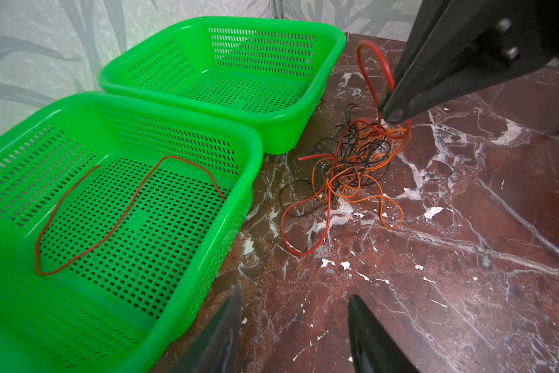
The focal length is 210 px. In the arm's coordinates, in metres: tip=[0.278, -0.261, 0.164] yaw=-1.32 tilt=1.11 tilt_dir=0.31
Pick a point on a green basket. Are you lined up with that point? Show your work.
Green basket: pixel (95, 318)
Where the gripper would land if it went straight down: (310, 333)
Offset right in the image ≈ -0.229 m
Offset up in the image ≈ 0.015 m
Image right, in the arm's axes = (cos(yaw), sin(yaw)) = (cos(-1.32), sin(-1.32)) = (0.248, -0.969)
Image up, in the arm's axes = (-sin(yaw), cos(yaw)) = (0.969, 0.248)
Move = offset right * image right + offset up * image up = -0.229 * (0.248, -0.969) + 0.015 * (0.969, 0.248) = (-0.042, 0.226) m
Goal = tip + move = (0.278, -0.261) + (-0.042, 0.226) = (0.236, -0.035) m
Distance to move = sqrt((-0.042)^2 + 0.226^2) = 0.230 m
Lined up (within 0.02 m)? 0.230 >= 0.02, so no
